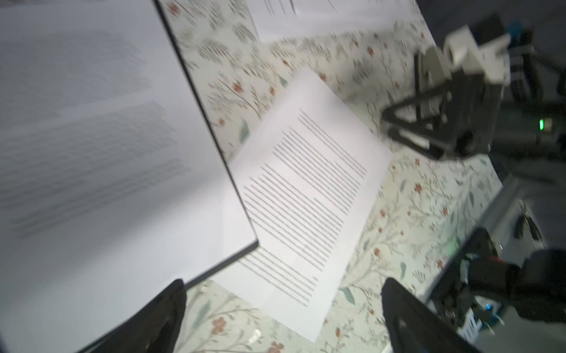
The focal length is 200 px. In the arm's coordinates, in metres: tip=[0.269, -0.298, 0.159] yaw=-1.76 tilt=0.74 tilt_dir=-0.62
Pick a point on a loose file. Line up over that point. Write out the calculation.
Loose file: pixel (306, 189)
Going straight down, the gripper lands at: (235, 248)
Gap right in the image ≈ 0.094 m
Gap up in the image ≈ 0.069 m
Image right, in the arm's axes = (cos(yaw), sin(yaw)) = (cos(-1.76), sin(-1.76)) = (-0.188, -0.982)
Image up, in the arm's axes = (-sin(yaw), cos(yaw)) = (0.982, -0.188)
Move = gap right * image right + gap up * image up = 0.094 * (-0.188, -0.982) + 0.069 * (0.982, -0.188) = (0.050, -0.105) m
New position = tip + move = (0.269, -0.298) + (0.050, -0.105) = (0.319, -0.403) m
Length of the move = sqrt(0.050^2 + (-0.105)^2) = 0.116 m
Lined up before the move (within 0.02 m)? 0.116 >= 0.02, so no
